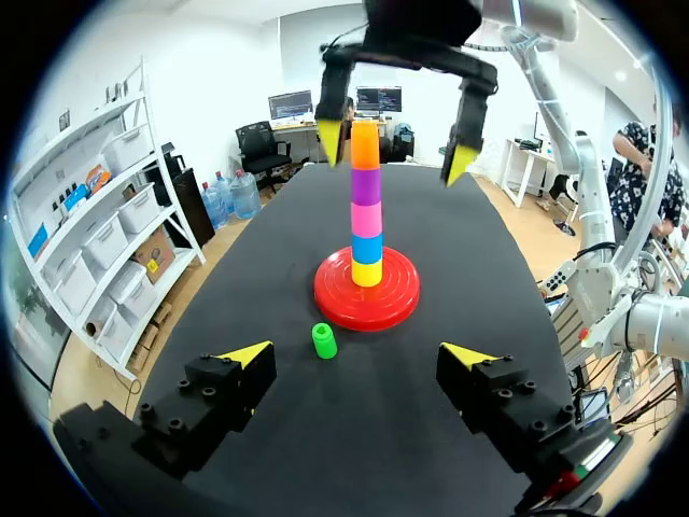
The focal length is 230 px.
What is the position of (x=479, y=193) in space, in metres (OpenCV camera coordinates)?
(0.426, -0.240, 0.669)

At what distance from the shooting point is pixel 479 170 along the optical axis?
9.353 ft

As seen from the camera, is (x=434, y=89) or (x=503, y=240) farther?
(x=434, y=89)

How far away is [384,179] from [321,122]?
634mm

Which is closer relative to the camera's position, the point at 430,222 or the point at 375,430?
the point at 375,430

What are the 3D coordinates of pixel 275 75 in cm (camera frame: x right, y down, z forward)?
(-120.5, -281.7, 238.4)

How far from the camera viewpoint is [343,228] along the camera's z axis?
1.683ft

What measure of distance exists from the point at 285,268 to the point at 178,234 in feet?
5.496

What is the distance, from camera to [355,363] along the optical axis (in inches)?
10.93

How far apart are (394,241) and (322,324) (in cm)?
26.7

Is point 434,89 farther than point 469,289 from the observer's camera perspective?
Yes

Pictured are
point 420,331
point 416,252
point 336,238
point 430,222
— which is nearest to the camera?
point 420,331

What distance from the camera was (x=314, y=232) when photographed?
0.507 meters

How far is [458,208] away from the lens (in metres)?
0.581

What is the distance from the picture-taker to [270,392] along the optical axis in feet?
0.798

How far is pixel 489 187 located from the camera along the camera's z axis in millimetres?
2560

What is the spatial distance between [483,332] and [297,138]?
10.621 feet

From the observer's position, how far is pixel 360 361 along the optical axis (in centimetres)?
28.0

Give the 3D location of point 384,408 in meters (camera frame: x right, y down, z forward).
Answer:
(0.035, 0.173, 0.229)

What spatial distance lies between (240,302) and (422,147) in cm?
326.4

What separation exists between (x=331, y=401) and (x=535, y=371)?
0.984ft

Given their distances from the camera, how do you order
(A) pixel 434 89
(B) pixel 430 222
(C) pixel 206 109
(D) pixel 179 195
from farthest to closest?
(A) pixel 434 89, (C) pixel 206 109, (D) pixel 179 195, (B) pixel 430 222

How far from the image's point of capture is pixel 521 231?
1769 mm
